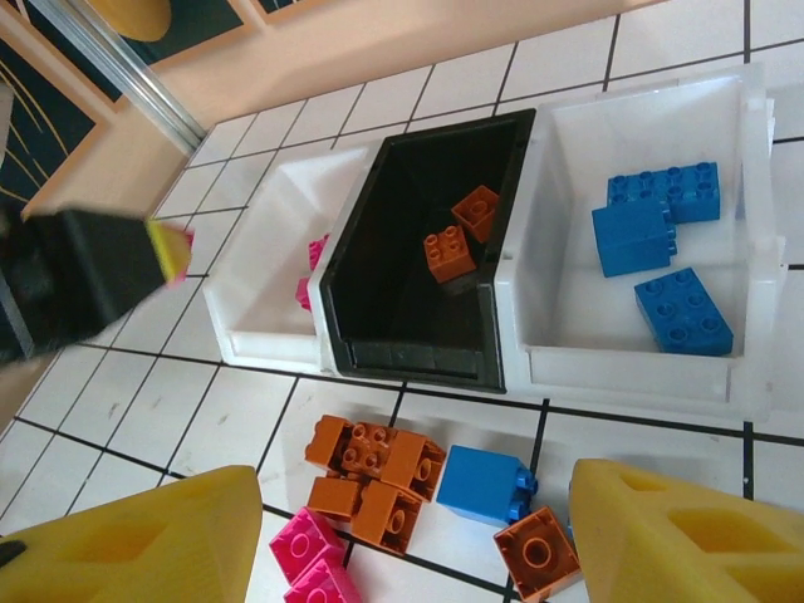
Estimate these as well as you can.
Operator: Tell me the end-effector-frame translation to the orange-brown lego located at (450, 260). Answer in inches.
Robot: right by 1.3in, then down by 2.3in, then forward by 10.7in
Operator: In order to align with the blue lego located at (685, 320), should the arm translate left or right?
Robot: right
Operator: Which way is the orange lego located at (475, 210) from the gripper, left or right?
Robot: right
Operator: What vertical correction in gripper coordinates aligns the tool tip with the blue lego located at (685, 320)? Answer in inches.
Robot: down by 2.0in
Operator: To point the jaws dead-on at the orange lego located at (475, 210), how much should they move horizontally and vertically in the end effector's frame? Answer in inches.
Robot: right by 2.1in, then down by 1.2in
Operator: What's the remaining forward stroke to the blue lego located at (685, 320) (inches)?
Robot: approx. 6.4in
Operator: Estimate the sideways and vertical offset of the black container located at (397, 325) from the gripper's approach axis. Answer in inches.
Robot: left by 0.2in, then down by 4.3in
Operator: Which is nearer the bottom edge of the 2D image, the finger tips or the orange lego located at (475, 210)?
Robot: the finger tips
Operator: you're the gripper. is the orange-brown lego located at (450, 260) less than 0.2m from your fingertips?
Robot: nope
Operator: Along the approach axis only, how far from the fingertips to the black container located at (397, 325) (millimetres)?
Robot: approx. 261mm
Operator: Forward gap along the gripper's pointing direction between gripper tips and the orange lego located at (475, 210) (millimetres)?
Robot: approx. 306mm
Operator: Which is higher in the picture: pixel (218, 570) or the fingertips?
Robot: the fingertips
